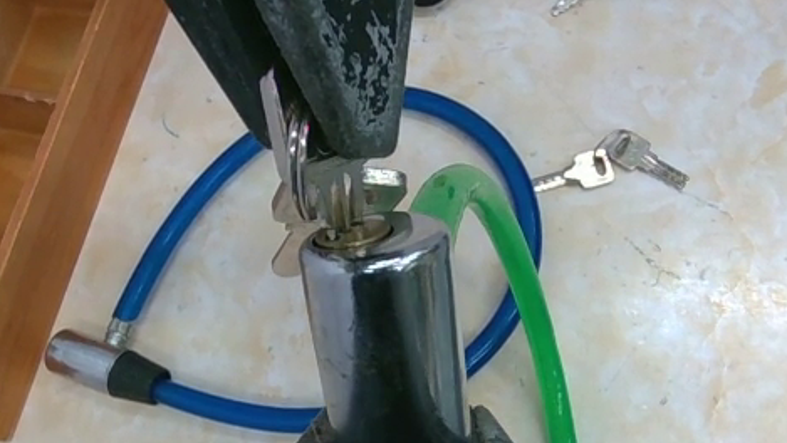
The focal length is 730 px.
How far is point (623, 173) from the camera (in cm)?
35.9
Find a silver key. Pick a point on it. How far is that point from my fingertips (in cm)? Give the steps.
Where the fingertips would meet: at (409, 426), depth ≈ 14.9 cm
Silver key: at (593, 173), depth ≈ 36.0 cm
Ahead = object depth − fingertip depth = 36.0 − 14.9 = 21.1 cm
Right of the fingertips ≈ 9.1 cm
Down from the fingertips ≈ -9.8 cm
Total distance = √(ahead² + right² + down²) = √(21.1² + 9.1² + (-9.8)²) = 25.0 cm
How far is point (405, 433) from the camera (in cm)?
10.2
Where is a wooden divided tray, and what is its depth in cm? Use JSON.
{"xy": [24, 31], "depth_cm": 43.6}
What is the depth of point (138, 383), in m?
0.350
